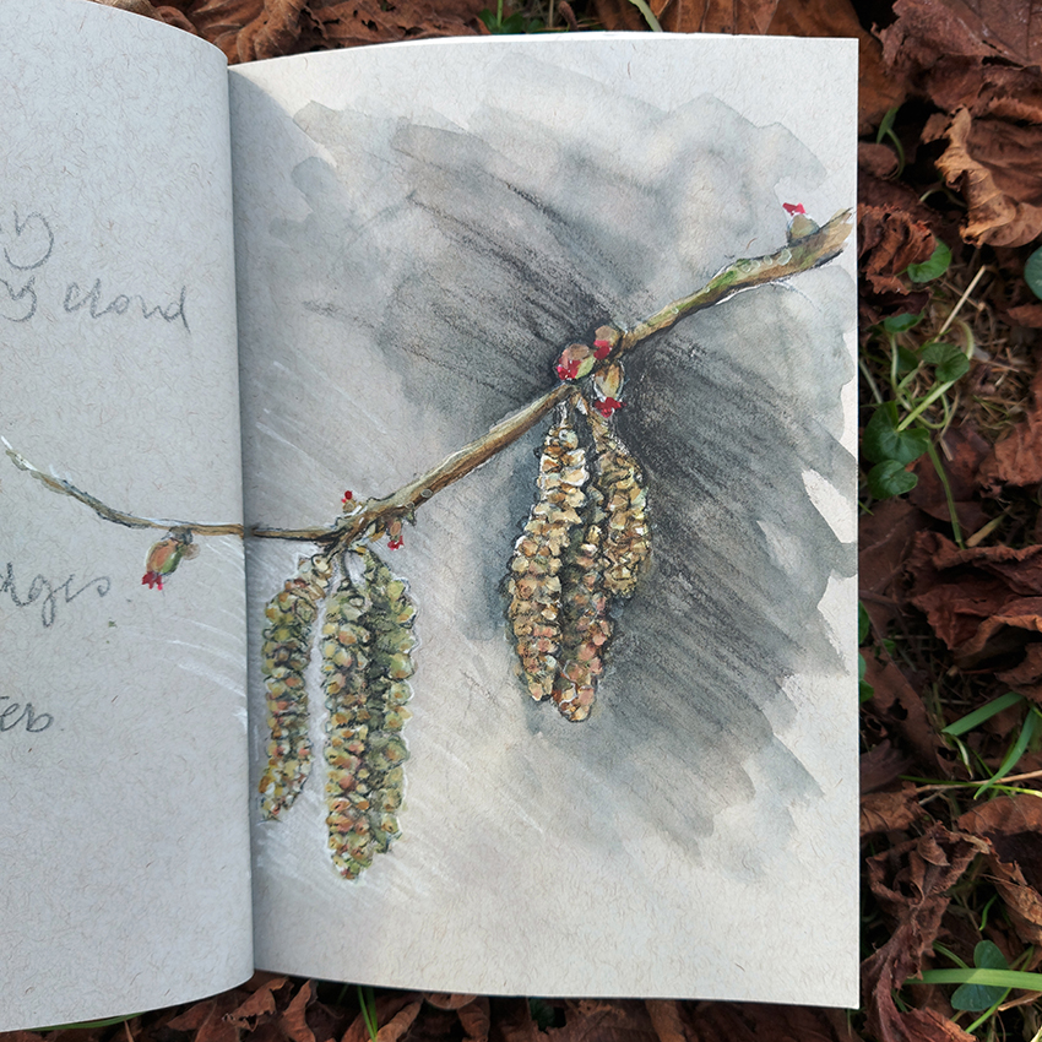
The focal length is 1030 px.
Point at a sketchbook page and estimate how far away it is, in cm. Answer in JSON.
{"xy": [688, 468], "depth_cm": 22.9}
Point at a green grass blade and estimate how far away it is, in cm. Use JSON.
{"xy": [90, 1024], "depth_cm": 23.8}
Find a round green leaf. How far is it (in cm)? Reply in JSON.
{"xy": [981, 991], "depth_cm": 24.0}
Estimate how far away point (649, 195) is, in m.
0.227
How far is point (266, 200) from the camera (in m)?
0.231
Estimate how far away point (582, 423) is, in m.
0.229
